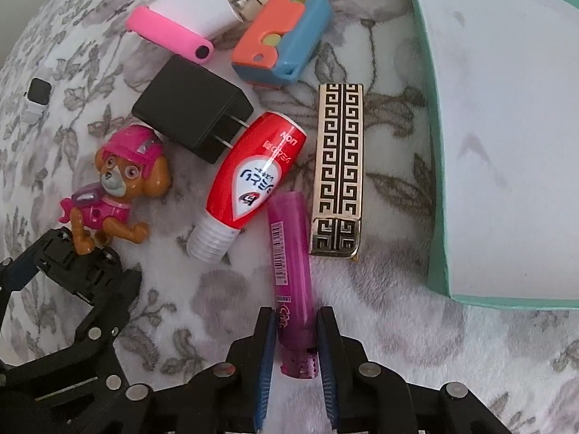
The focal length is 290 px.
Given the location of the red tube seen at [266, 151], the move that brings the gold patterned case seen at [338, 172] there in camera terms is 3 centimeters to the left, 1 centimeter up and 0 centimeters back.
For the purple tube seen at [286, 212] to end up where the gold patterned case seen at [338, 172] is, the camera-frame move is 2 centimeters to the right, 2 centimeters up and 0 centimeters back.
